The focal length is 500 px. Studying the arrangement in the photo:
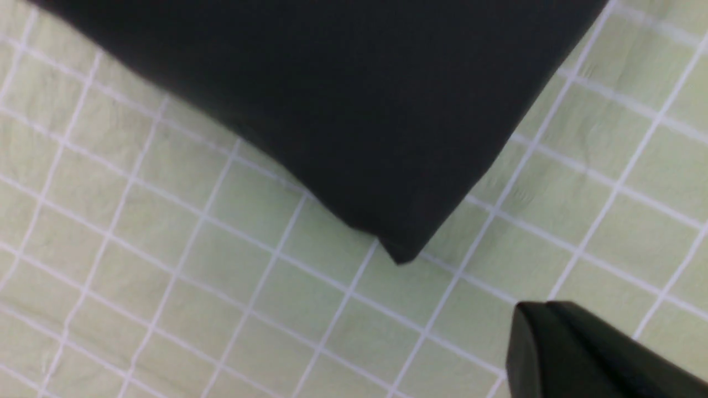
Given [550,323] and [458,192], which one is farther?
[458,192]

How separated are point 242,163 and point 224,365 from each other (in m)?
0.120

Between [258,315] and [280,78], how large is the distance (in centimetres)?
13.5

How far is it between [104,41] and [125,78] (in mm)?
23

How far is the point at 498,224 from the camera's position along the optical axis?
266mm

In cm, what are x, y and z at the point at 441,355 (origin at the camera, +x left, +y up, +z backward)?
(-4.3, -8.2, -27.9)

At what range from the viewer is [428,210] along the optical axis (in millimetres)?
270

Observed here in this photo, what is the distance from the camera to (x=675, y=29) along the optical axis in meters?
0.246

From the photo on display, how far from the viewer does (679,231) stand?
25.4 centimetres

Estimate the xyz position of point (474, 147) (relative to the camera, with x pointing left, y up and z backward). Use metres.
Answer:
(-0.058, 0.032, -0.264)

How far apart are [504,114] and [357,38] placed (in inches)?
3.41

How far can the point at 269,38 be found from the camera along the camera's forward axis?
0.887 ft

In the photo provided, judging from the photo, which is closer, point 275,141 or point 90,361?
point 275,141

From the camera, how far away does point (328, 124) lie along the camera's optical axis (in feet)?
0.894

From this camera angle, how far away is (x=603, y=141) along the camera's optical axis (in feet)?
0.837

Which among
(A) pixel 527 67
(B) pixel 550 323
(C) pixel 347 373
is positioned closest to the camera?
(B) pixel 550 323

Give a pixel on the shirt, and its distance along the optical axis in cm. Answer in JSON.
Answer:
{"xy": [342, 110], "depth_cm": 27.1}

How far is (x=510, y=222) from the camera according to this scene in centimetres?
26.5
